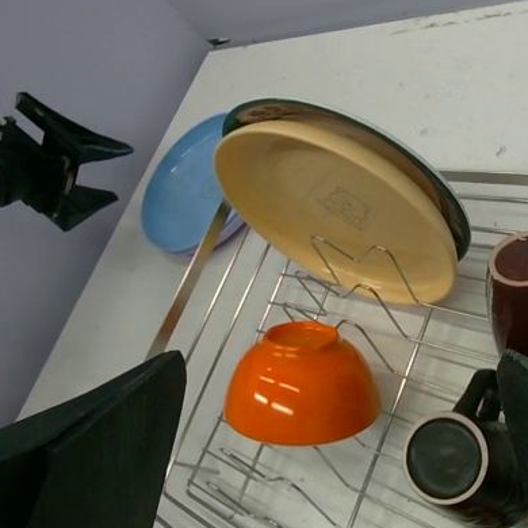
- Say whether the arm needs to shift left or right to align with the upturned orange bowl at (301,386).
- left
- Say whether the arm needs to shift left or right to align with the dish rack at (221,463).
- left
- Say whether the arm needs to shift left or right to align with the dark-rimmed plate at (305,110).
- left
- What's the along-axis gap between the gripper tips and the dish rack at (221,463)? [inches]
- approx. 4.2 in
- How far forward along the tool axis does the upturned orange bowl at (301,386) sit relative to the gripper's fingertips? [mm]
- approx. 90 mm
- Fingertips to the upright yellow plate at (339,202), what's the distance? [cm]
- approx. 25.7 cm
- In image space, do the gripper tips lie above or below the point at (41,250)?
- below
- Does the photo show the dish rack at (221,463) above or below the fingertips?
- below
